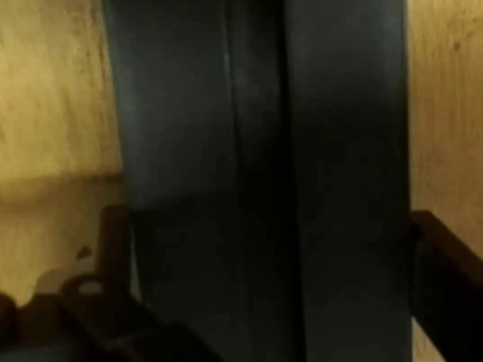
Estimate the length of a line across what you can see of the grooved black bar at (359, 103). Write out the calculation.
Physical size ≈ 2.5 cm
Opposite edges: (289, 105), (406, 102)
Apparent size = √((406 - 289)² + (105 - 102)²) = 117 px
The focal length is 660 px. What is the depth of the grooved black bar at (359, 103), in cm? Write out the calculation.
Distance from the camera = focal length × physical size / apparent size = 660 × 2.5 / 117 = 14.1 cm
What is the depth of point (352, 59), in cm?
14.0
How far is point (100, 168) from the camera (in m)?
0.175
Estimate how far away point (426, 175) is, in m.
0.183
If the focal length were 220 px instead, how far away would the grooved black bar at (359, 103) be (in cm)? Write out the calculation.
Distance from the camera = focal length × physical size / apparent size = 220 × 2.5 / 117 = 4.7 cm
